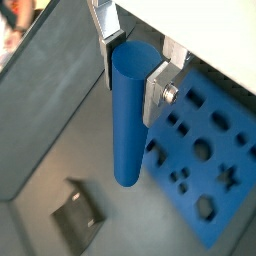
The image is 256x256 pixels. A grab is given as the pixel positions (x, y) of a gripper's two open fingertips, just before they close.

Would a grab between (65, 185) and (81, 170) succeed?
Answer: No

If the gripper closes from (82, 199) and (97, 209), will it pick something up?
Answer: No

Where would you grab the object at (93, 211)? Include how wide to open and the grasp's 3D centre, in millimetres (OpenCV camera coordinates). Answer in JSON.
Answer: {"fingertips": [[78, 204], [95, 189]], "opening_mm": 59, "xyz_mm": [-108, 145, 434]}

